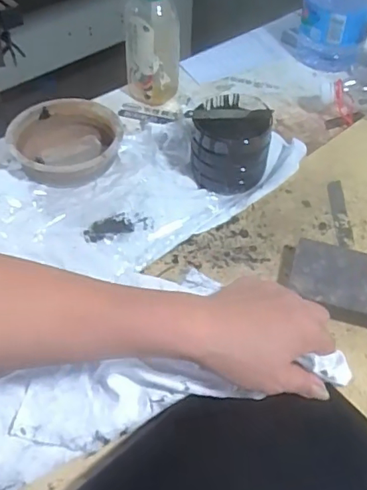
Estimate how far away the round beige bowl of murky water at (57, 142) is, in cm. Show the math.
Edges: (5, 137), (122, 137)
Actual span ~ 13.8 cm
Apparent span = 122 - 5 = 117 px
Focal length ~ 520 px
Depth = focal length * actual span / apparent span = 520 * 13.8 / 117 = 61.3 cm
